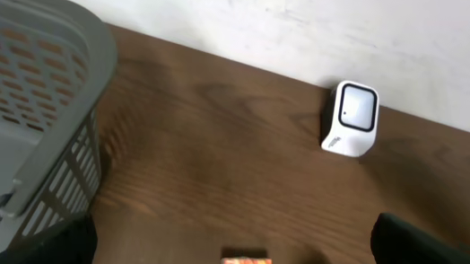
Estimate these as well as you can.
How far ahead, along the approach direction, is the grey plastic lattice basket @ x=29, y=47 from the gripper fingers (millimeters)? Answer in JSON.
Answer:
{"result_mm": 222}
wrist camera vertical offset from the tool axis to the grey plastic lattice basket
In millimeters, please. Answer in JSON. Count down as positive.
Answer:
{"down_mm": -15}
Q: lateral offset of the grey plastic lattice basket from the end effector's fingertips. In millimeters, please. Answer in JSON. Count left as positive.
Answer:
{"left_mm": 203}
